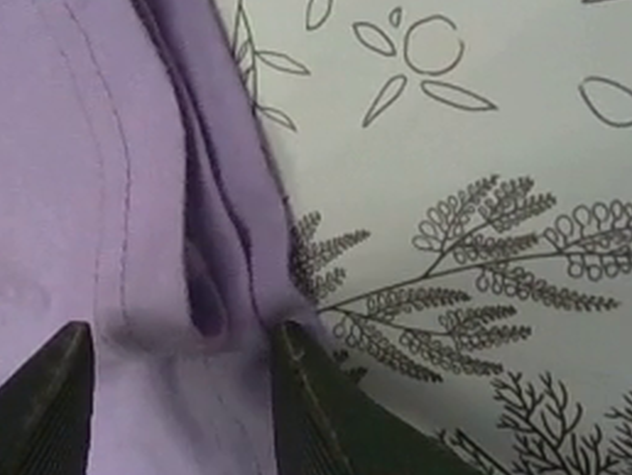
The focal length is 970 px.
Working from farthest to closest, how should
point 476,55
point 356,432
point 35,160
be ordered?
point 35,160
point 476,55
point 356,432

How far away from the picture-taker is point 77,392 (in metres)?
0.121

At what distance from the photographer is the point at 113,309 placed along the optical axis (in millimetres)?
159

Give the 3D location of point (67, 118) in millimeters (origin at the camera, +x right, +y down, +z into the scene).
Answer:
(-41, -20, 157)

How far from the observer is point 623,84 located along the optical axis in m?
0.120

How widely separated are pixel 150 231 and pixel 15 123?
0.034m

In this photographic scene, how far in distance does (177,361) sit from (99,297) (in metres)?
0.017

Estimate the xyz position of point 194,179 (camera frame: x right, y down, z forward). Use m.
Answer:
(-0.019, -0.009, 0.148)

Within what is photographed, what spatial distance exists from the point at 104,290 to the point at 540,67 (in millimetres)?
80

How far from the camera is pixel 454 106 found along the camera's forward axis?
130 millimetres

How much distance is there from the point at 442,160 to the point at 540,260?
0.018 metres

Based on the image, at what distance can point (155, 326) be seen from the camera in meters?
0.154

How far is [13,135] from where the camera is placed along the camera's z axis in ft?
0.538

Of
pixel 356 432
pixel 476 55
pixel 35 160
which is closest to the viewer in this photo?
pixel 356 432

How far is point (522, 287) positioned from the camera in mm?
132

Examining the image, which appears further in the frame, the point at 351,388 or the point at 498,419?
the point at 498,419

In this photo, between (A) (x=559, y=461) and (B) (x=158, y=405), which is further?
(B) (x=158, y=405)

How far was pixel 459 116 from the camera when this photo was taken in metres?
0.130

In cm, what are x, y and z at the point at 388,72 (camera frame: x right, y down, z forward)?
(1.0, -2.3, 13.3)

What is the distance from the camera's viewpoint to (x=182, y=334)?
15.2 cm

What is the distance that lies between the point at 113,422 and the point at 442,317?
0.066m

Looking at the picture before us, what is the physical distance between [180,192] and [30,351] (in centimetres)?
5.3

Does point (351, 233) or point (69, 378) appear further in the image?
point (351, 233)
